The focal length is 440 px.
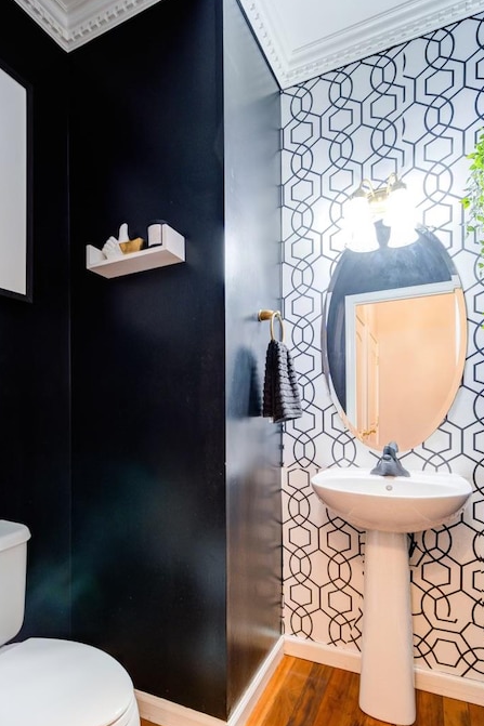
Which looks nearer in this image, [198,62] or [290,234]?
[198,62]

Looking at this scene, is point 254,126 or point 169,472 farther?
point 254,126

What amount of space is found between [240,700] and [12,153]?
203 centimetres

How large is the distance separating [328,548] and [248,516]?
0.48 meters

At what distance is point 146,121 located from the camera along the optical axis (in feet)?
5.43

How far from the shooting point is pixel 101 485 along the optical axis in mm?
1572

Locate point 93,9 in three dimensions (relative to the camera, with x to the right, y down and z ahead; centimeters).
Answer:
(-55, -128, 176)

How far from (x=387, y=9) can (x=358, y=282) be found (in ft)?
3.28

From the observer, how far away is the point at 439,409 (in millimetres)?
1728

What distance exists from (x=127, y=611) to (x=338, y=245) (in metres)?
1.67

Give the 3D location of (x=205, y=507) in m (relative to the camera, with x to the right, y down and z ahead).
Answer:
(-0.12, 0.48, 1.39)

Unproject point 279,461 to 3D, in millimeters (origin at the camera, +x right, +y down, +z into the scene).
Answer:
(165, 445, 1929)

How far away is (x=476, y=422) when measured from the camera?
1661 millimetres

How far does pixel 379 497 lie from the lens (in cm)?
143

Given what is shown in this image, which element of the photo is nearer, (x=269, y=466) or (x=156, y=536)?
(x=156, y=536)

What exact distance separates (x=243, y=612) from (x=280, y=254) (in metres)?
1.48

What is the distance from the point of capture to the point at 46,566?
1491 mm

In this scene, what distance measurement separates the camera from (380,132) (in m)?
1.93

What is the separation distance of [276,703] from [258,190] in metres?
1.96

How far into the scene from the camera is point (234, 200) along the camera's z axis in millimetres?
1571

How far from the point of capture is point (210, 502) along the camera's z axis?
1386mm
